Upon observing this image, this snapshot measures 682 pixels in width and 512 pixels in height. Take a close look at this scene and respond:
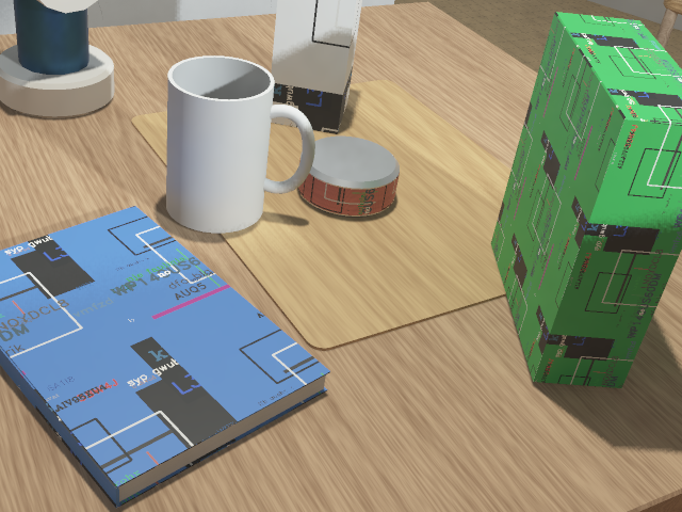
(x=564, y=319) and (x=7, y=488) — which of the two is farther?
(x=564, y=319)

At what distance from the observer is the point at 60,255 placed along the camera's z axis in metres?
0.617

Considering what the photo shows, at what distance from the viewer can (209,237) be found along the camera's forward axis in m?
0.688

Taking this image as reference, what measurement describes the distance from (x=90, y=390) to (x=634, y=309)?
33.9 centimetres

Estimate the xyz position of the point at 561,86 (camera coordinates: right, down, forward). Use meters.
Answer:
(0.146, -0.112, 0.588)

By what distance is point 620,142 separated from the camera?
0.490 m

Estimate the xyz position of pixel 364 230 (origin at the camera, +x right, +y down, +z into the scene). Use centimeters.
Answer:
(2.0, -2.0, 71.9)

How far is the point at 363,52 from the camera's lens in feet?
3.382

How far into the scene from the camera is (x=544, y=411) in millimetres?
577

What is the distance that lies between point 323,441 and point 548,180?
0.758ft

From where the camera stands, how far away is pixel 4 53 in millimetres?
830

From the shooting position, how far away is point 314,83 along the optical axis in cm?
82.3

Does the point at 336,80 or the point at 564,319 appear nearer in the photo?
the point at 564,319

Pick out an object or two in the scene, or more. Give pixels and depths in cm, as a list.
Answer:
- can (351, 177): 71.7 cm
- mug (224, 143): 64.4 cm
- box (601, 196): 51.1 cm

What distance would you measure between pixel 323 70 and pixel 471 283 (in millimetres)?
263

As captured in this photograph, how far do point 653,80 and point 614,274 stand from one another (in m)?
0.118

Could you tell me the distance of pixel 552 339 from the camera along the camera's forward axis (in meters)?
0.573
